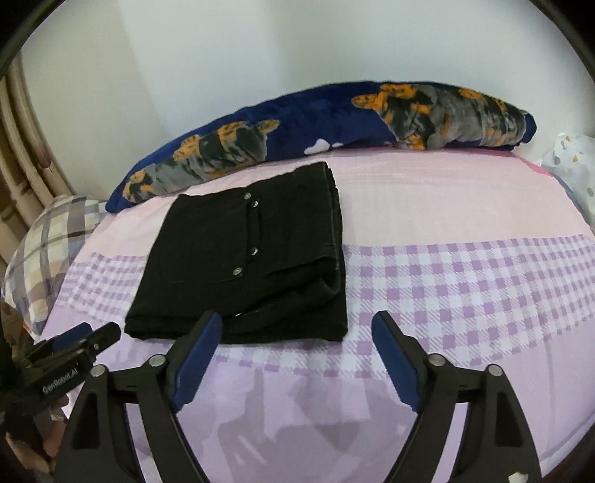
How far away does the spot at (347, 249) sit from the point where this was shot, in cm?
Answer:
24.8 centimetres
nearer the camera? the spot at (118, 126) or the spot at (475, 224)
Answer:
the spot at (475, 224)
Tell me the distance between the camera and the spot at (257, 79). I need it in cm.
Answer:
40.9 centimetres
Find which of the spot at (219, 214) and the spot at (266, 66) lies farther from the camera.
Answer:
the spot at (266, 66)
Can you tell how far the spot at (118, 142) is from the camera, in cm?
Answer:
51.6 centimetres
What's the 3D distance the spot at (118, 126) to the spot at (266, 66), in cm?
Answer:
49.8 centimetres
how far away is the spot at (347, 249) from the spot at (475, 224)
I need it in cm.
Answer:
17.7 centimetres
